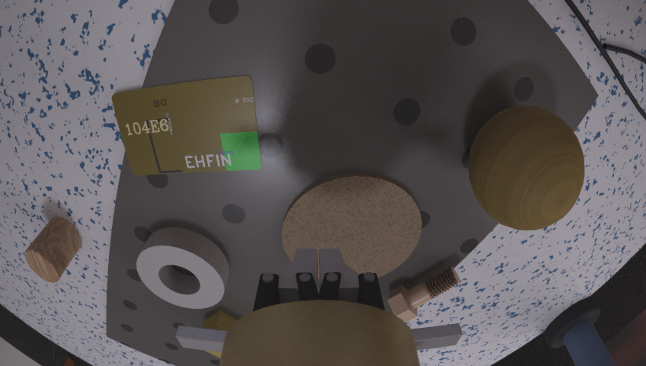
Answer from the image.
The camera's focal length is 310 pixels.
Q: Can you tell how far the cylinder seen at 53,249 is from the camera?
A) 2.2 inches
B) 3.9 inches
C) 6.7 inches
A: C
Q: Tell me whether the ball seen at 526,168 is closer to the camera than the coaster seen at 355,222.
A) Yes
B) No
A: A
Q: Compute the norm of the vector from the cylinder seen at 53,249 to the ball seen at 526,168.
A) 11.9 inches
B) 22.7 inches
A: A
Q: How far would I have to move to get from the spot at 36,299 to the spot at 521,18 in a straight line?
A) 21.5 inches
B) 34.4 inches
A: A
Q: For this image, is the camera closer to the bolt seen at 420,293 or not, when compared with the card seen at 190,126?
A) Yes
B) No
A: B
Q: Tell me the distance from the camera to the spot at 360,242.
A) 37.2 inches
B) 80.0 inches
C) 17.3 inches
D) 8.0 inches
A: D
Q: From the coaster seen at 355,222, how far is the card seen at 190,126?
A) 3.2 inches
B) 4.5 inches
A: B
